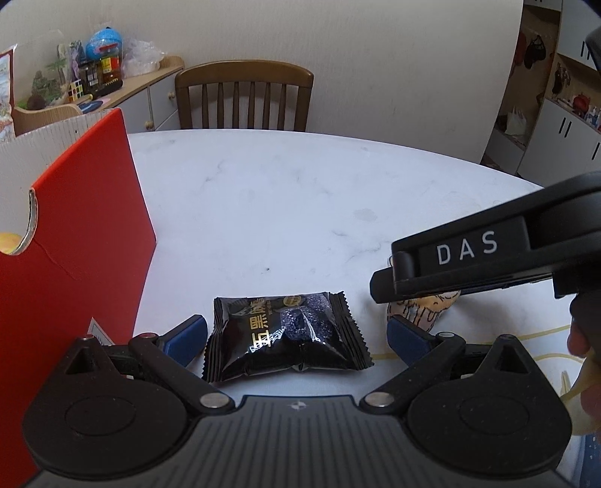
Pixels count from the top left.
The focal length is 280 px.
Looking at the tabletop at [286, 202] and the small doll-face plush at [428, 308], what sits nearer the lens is the small doll-face plush.
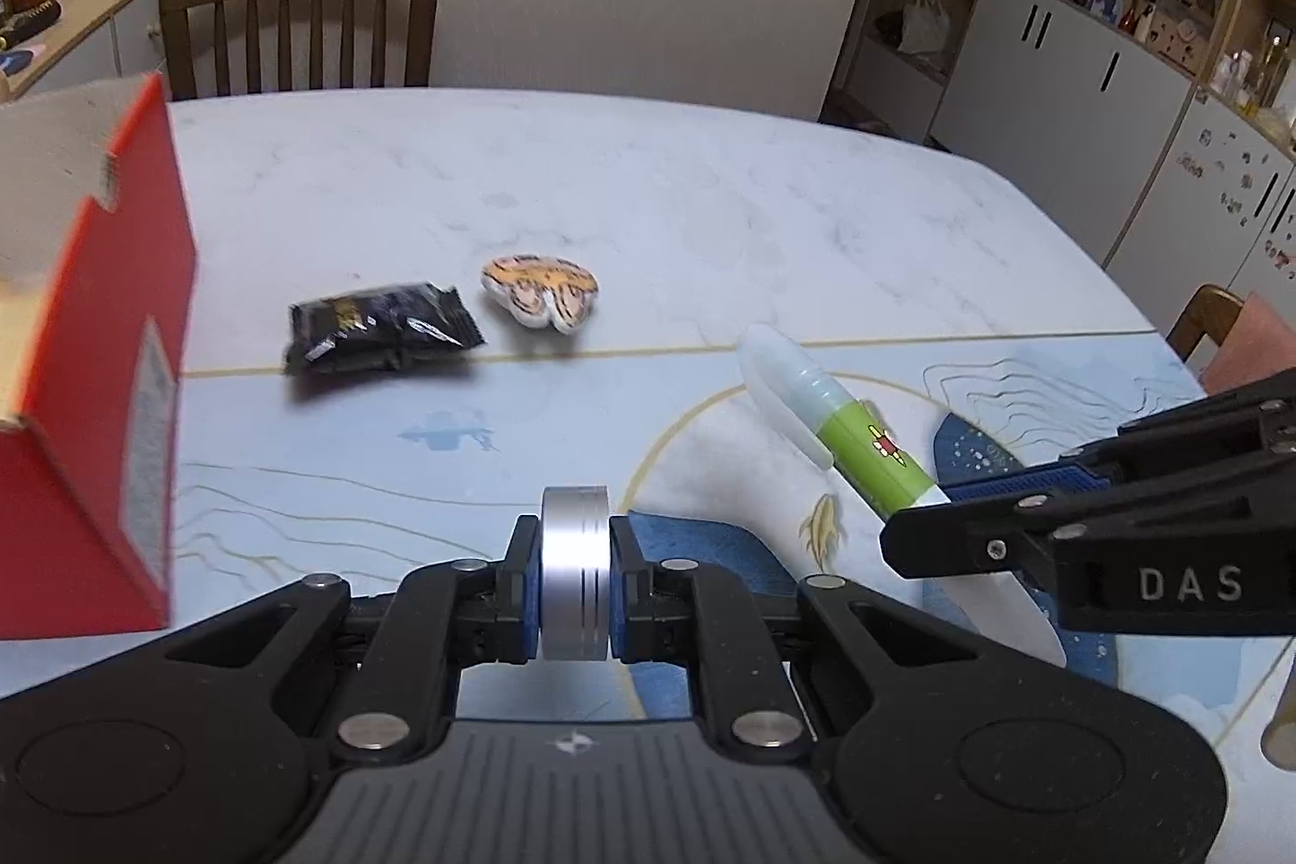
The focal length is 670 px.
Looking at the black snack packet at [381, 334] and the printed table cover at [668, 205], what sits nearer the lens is the black snack packet.
